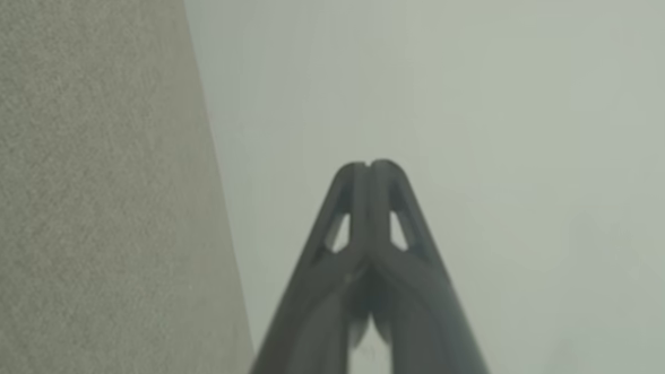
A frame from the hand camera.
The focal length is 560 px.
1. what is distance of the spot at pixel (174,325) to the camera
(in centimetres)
about 34.8 cm
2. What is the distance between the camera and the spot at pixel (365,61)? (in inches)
about 23.2 in
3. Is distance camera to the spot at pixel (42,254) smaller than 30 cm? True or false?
true
